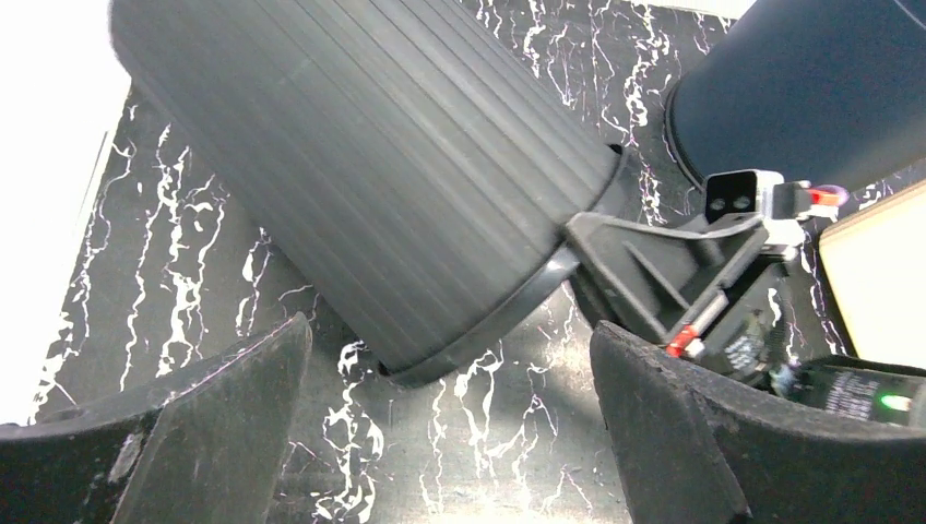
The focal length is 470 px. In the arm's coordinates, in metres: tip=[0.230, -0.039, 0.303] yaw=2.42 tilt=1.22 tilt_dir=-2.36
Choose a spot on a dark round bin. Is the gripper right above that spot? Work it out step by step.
Dark round bin: pixel (798, 103)
Going straight down, the gripper lands at: (412, 373)
Offset right in the image ≈ 0.342 m
Offset up in the image ≈ 0.248 m
Image right, in the arm's axes = (cos(yaw), sin(yaw)) = (cos(2.42), sin(2.42)) = (-0.751, 0.661)
Image up, in the arm's axes = (-sin(yaw), cos(yaw)) = (-0.661, -0.751)
Move = offset right × image right + offset up × image up = 0.342 × (-0.751, 0.661) + 0.248 × (-0.661, -0.751) = (-0.421, 0.040) m
New position = tip + move = (0.230, -0.039) + (-0.421, 0.040) = (-0.191, 0.001) m
Length of the move = √((-0.421)² + 0.040²) = 0.423 m
Lined up (within 0.02 m)? 0.423 ≥ 0.02, so no
